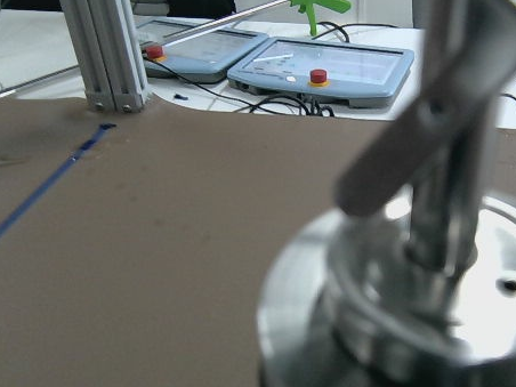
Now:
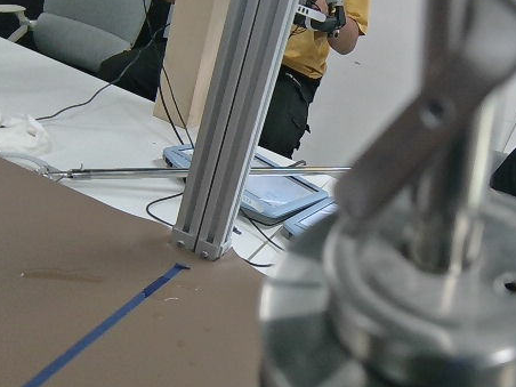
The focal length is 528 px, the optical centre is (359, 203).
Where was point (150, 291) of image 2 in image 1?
[78, 155]
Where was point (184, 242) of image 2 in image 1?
[102, 103]
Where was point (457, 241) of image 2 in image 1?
moved
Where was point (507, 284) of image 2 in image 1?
moved
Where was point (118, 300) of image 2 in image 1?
[45, 171]
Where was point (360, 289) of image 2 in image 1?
moved
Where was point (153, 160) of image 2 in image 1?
hidden
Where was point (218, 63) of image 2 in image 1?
out of view
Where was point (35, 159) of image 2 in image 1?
out of view
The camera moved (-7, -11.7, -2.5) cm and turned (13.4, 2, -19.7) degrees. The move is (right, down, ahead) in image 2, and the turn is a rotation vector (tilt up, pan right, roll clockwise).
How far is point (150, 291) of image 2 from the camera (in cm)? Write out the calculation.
Same point in image 1: (78, 155)
Lens distortion: small
With the camera's turn undone = (78, 155) rotated by (-13.4, -2, 19.7) degrees = (71, 181)
Disparity in y = 181 - 291 = -110 px
Pixels from centre = 181 - 203 = -22 px
Depth = (focal length × move down - pixels from centre × move ahead) / disparity = (528 × (-11.7) - (-22) × (-2.5)) / (-110) = (-6177.6 - 55) / (-110) = -6232.6 / (-110) = 56.7 cm
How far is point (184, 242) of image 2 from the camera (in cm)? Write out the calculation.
Same point in image 1: (102, 103)
Lens distortion: small
With the camera's turn undone = (102, 103) rotated by (-13.4, -2, 19.7) degrees = (116, 143)
Disparity in y = 143 - 242 = -99 px
Pixels from centre = 143 - 203 = -60 px
Depth = (focal length × move down - pixels from centre × move ahead) / disparity = (528 × (-11.7) - (-60) × (-2.5)) / (-99) = (-6177.6 - 150) / (-99) = -6327.6 / (-99) = 63.9 cm
